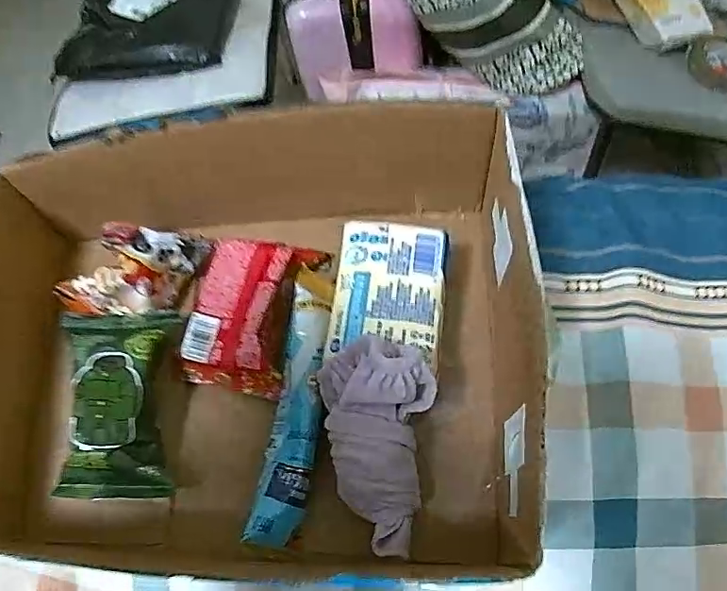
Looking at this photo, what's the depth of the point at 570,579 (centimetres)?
30.0cm
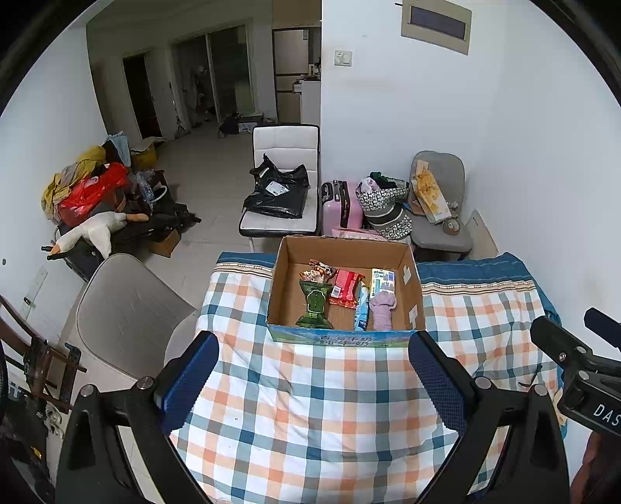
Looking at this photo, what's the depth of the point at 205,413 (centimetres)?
41.4cm
